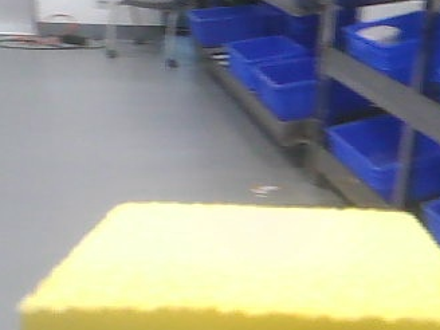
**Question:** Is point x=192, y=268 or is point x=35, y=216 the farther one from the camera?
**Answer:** point x=35, y=216

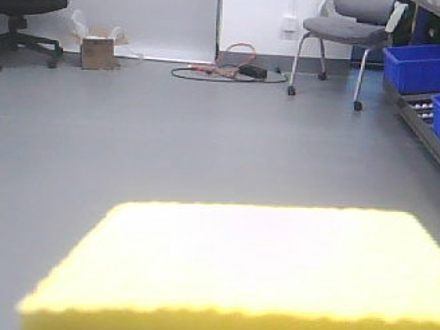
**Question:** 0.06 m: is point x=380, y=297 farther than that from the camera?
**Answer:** yes

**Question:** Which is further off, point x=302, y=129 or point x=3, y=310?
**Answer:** point x=302, y=129

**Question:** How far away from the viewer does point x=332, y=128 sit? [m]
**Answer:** 3.4

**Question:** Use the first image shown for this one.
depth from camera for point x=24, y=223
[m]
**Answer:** 2.3

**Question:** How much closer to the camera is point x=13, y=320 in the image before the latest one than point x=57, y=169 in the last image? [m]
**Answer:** 0.9

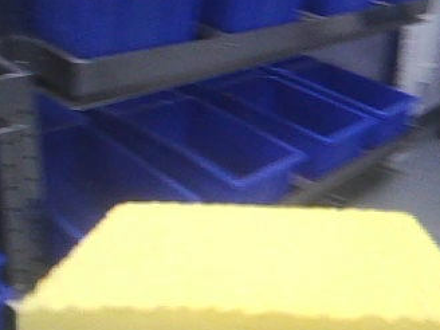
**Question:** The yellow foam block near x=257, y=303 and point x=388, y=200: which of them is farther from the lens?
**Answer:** point x=388, y=200

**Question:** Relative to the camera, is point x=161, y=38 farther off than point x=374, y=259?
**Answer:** yes

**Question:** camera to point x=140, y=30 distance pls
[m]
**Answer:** 1.3

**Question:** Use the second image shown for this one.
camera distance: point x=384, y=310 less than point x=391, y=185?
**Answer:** yes

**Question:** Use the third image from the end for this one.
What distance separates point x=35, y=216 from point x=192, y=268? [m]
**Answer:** 2.4

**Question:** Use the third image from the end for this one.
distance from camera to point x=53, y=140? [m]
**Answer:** 3.0

